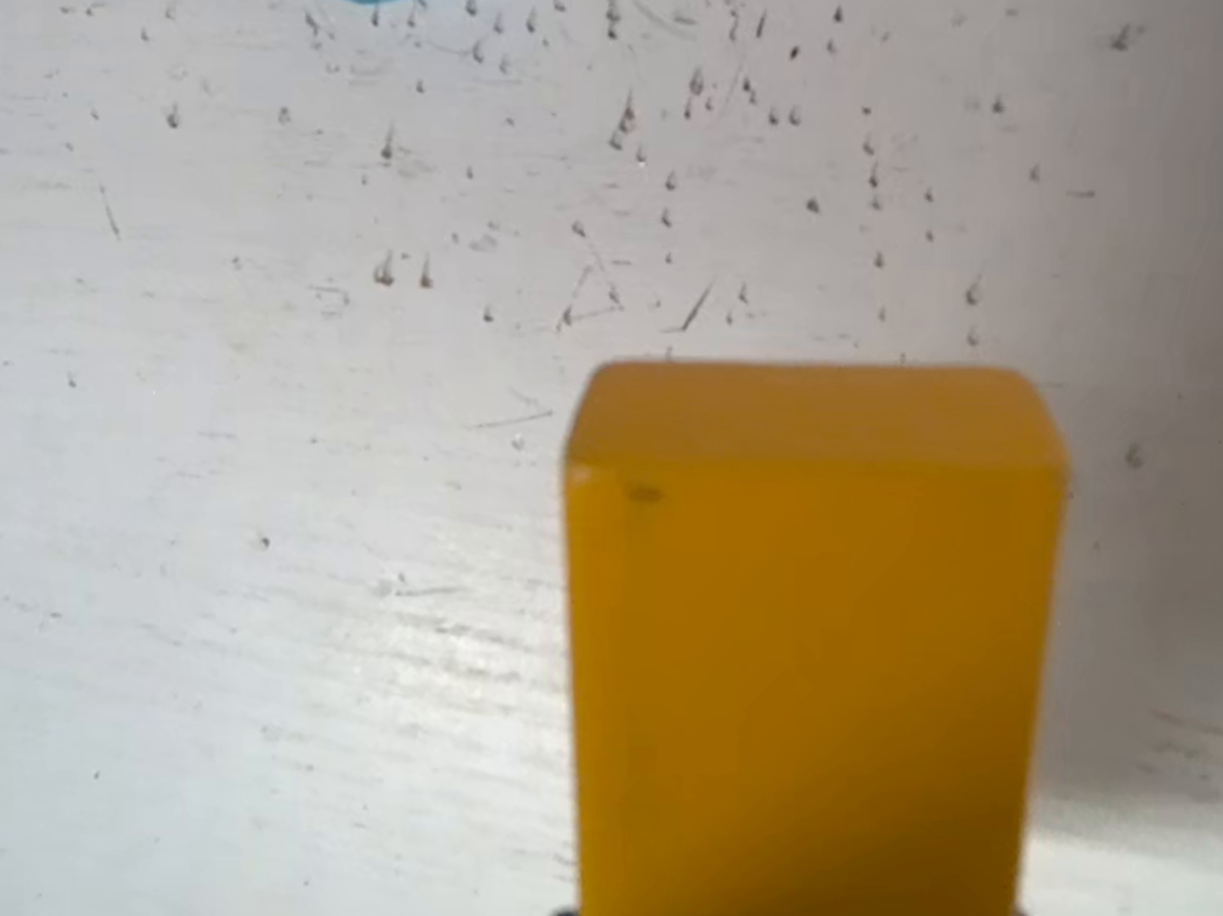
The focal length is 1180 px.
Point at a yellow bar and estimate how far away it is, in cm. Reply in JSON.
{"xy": [812, 521], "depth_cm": 6.8}
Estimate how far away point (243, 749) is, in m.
0.184
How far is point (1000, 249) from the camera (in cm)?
15.7
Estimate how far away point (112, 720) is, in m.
0.189
